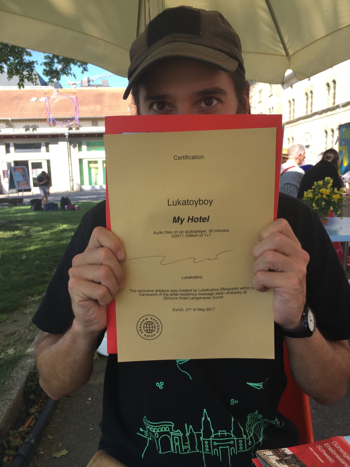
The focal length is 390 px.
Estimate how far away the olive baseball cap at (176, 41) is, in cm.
58.0
